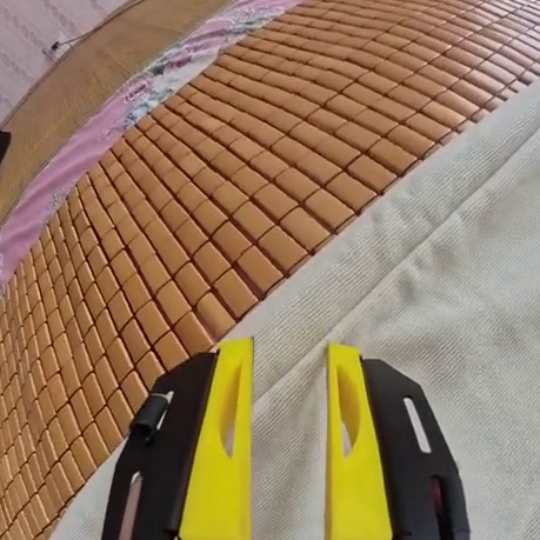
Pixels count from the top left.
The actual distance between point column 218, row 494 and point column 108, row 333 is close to 285 mm.
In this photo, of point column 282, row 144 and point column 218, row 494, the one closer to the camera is point column 218, row 494.
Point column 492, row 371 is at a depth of 159 mm.
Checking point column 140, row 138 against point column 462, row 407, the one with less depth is point column 462, row 407.
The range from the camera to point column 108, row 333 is 305 mm.
